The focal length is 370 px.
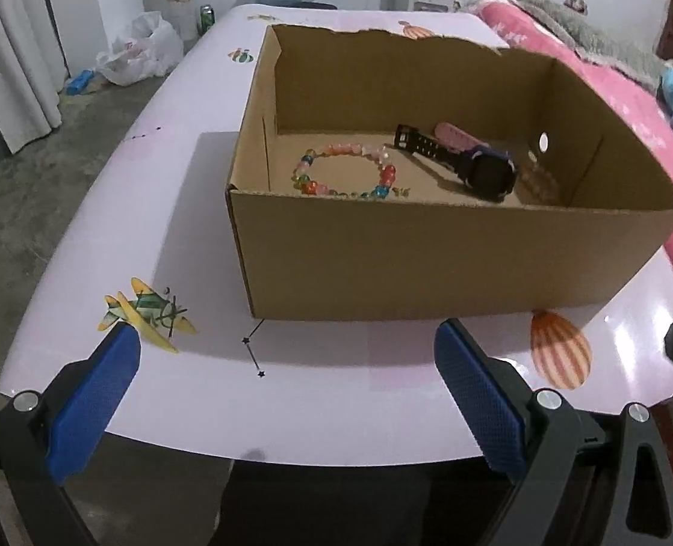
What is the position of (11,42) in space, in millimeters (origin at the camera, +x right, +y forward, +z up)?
(-1111, 704, 764)

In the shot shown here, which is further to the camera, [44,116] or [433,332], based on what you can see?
[44,116]

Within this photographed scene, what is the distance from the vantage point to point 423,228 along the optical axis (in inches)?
6.62

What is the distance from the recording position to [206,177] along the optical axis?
0.307 meters

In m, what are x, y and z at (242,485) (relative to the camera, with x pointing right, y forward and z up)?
(-0.049, 0.184, -0.125)

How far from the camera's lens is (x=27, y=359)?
194mm

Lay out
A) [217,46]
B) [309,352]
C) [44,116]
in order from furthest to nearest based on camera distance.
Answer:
[44,116] → [217,46] → [309,352]

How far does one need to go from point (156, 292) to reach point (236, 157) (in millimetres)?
137

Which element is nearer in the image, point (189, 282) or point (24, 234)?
point (189, 282)

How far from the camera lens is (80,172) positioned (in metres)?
0.953

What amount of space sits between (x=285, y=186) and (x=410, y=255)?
16.0 cm

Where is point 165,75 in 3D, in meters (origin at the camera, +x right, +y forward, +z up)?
(-0.747, 1.336, 0.867)

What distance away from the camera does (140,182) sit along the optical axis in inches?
11.68

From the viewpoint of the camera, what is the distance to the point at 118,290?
0.235 meters

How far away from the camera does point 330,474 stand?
0.192 meters

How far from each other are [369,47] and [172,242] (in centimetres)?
24.1

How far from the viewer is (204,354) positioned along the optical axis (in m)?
0.219

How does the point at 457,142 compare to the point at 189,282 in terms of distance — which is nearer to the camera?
the point at 189,282

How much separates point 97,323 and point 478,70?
40.0cm

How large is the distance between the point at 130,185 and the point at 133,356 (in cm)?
25.4

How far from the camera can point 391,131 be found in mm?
361

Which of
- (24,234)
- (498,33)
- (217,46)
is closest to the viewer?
(217,46)

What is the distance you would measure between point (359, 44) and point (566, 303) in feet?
0.924
